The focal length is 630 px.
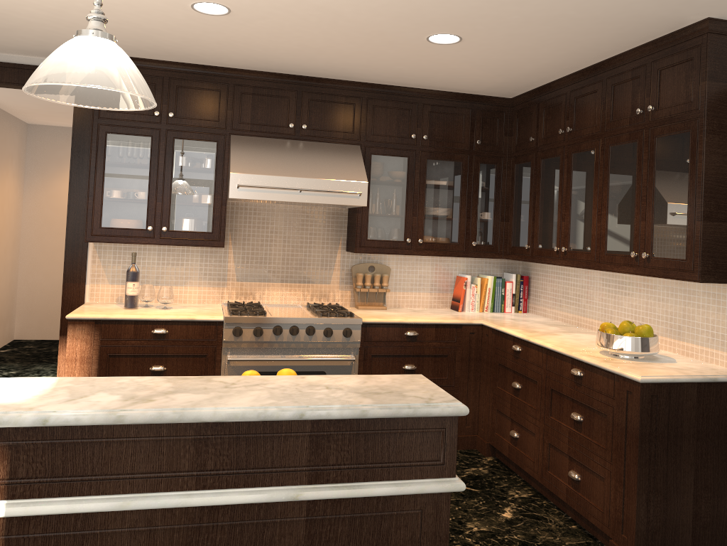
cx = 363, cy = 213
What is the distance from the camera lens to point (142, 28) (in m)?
3.56

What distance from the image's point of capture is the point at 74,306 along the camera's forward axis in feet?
14.4

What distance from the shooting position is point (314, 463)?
147cm

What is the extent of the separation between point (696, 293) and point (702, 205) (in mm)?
639

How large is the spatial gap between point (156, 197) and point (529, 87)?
273cm

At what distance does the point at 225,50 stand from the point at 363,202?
1330 millimetres

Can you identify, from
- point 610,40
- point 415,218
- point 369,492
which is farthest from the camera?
point 415,218

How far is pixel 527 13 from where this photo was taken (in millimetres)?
3026

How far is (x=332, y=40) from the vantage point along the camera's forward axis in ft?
11.9

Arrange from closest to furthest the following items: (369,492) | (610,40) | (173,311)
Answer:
(369,492)
(610,40)
(173,311)

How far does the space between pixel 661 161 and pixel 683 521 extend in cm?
173

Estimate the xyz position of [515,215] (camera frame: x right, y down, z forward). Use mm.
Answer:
(1155, 16, 4753)

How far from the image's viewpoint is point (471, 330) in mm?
4457

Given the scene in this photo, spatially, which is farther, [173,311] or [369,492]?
[173,311]

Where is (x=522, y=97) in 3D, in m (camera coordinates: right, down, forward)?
(1.20, -0.87, 4.73)

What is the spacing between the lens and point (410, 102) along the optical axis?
15.4 ft

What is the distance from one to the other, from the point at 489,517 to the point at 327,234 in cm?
228

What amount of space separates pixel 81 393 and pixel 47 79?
738 mm

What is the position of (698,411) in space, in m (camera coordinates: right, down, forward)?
(1.57, 0.92, 2.93)

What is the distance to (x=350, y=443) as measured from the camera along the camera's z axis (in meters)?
1.49

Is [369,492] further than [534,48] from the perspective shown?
No

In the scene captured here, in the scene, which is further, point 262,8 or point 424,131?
point 424,131

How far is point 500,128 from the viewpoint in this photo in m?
4.88
